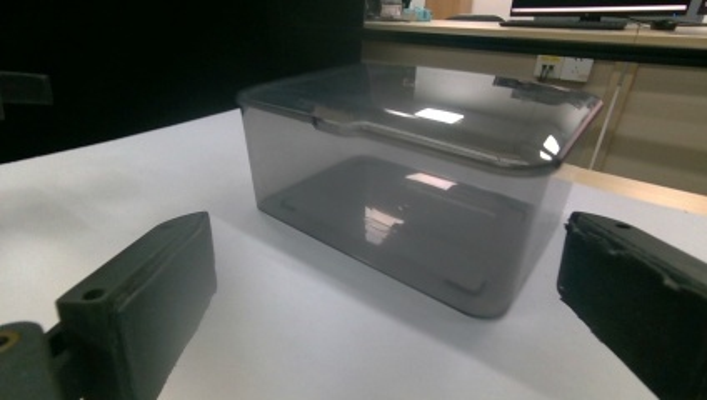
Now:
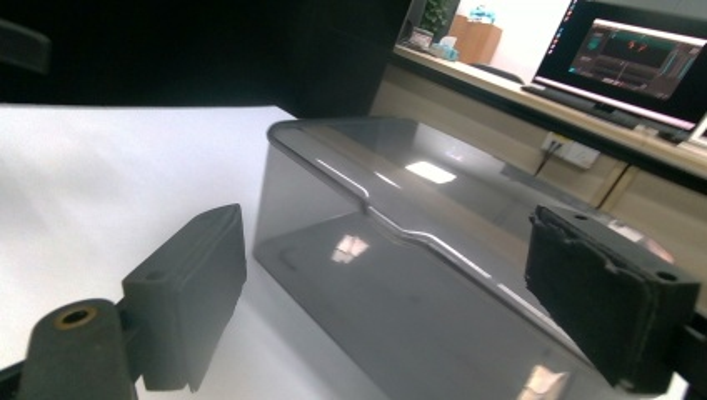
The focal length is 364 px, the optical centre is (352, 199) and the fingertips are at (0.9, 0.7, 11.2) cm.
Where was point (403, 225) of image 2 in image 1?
[345, 122]
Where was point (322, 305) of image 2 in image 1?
[321, 226]
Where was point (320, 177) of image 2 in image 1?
[282, 113]
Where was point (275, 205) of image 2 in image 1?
[262, 155]
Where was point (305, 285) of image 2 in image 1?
[304, 215]
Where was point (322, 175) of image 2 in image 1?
[281, 111]
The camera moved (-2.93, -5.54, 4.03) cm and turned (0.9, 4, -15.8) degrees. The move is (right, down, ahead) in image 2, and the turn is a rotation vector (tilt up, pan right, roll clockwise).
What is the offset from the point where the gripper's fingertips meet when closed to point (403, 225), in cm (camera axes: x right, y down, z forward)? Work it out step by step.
Same point in image 1: (345, 122)
Lens distortion: small
With the camera's turn undone = (345, 122) rotated by (-0.9, -4, 15.8) degrees = (340, 125)
Shift in y = 125 − 225 = -100 px
Pixels from centre = 125 − 199 = -74 px
Depth = (focal length × move down − pixels from centre × move ahead) / shift = (364 × (-5.54) − (-74) × 4.03) / (-100) = (-2016.56 − (-298.22)) / (-100) = -1718.34 / (-100) = 17.2 cm
Right of the camera = (x − centre x) × depth / focal length = (403 − 352) × 17.2 / 364 = 2.4 cm
Down from the camera = (y − centre y) × depth / focal length = (225 − 199) × 17.2 / 364 = 1.2 cm
Offset = (right, down, depth) − fingertips = (2.4, 1.2, 17.2) − (0.9, 0.7, 11.2) = (1.5, 0.5, 6.0) cm
Between the fingers? no
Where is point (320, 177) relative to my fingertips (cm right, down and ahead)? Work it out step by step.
Same point in image 1: (282, 113)
Lens distortion: small
With the camera's turn undone = (282, 113) rotated by (-0.9, -4, 15.8) degrees = (282, 98)
Shift in y = 98 − 177 = -79 px
Pixels from centre = 98 − 199 = -101 px
Depth = (focal length × move down − pixels from centre × move ahead) / shift = (364 × (-5.54) − (-101) × 4.03) / (-79) = (-2016.56 − (-407.03)) / (-79) = -1609.53 / (-79) = 20.4 cm
Right of the camera = (x − centre x) × depth / focal length = (320 − 352) × 20.4 / 364 = -1.8 cm
Down from the camera = (y − centre y) × depth / focal length = (177 − 199) × 20.4 / 364 = -1.2 cm
Offset = (right, down, depth) − fingertips = (-1.8, -1.2, 20.4) − (0.9, 0.7, 11.2) = (-2.7, -1.9, 9.2) cm
Between the fingers? no
